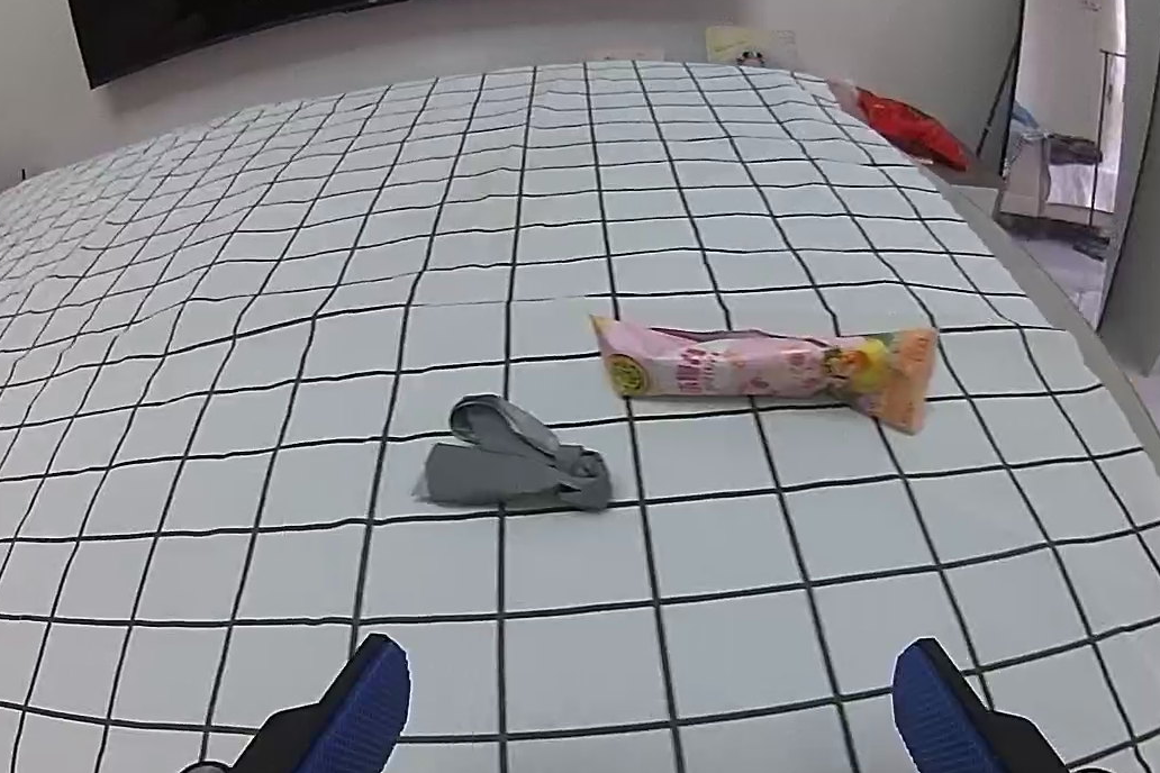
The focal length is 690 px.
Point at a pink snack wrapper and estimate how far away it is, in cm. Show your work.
Location: (873, 373)
Edge pixels: (607, 370), (929, 381)
Apparent size = sqrt((929 - 607)**2 + (381 - 370)**2) = 322 px
Physical size ~ 12.0 cm
Depth = focal length * physical size / apparent size = 690 * 12.0 / 322 = 25.7 cm
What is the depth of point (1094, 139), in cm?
123.2
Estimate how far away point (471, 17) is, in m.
1.131
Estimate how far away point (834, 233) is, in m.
0.355
